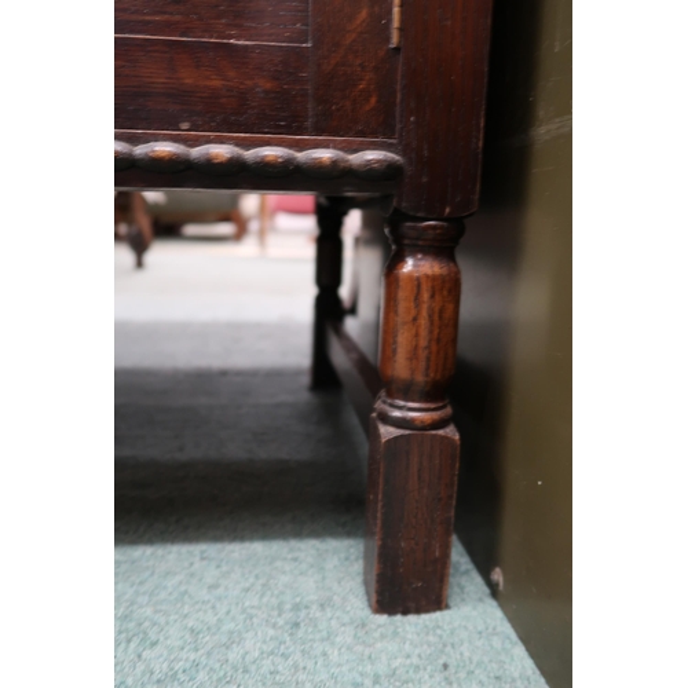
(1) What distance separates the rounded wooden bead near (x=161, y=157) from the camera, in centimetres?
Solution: Its depth is about 56.9cm.
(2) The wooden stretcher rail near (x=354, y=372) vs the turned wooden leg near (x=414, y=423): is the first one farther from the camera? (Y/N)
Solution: Y
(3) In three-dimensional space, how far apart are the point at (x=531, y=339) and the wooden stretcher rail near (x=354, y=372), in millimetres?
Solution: Roughly 272mm.
